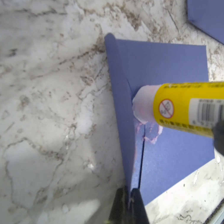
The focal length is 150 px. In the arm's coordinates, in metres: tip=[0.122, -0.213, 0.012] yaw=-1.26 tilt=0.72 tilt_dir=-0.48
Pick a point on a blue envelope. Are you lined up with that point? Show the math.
Blue envelope: pixel (162, 69)
Spot straight below the gripper: (122, 192)
Offset right in the picture ≈ 0.031 m
Offset up in the picture ≈ 0.080 m
Picture right, in the arm's axes = (cos(yaw), sin(yaw)) = (cos(-1.26), sin(-1.26)) = (0.306, -0.952)
Picture up, in the arm's axes = (-sin(yaw), cos(yaw)) = (0.952, 0.306)
Move = offset right × picture right + offset up × picture up = 0.031 × (0.306, -0.952) + 0.080 × (0.952, 0.306) = (0.086, -0.005) m
New position = tip + move = (0.122, -0.213) + (0.086, -0.005) = (0.208, -0.218) m
Distance to move = √(0.086² + (-0.005)²) = 0.086 m
Lined up (within 0.02 m)? 0.086 ≥ 0.02, so no
